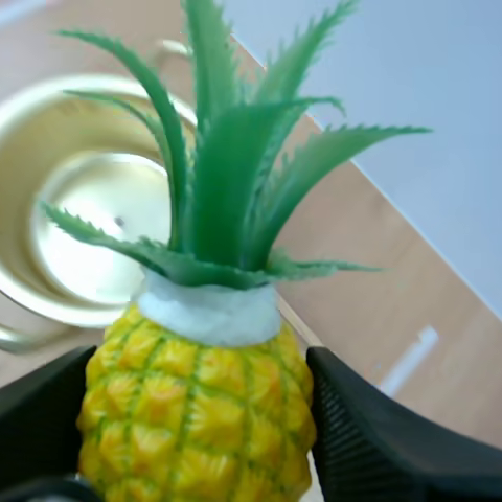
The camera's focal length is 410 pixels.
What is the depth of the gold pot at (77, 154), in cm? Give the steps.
True size ~ 17.2 cm
Edges: (59, 78), (62, 334)
Size in the image = sqrt((62 - 59)**2 + (334 - 78)**2) = 256 px
Depth = focal length * true size / size in the image = 410 * 17.2 / 256 = 27.5 cm
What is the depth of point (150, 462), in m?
0.080
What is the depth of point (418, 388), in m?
0.326
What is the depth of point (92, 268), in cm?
29.0
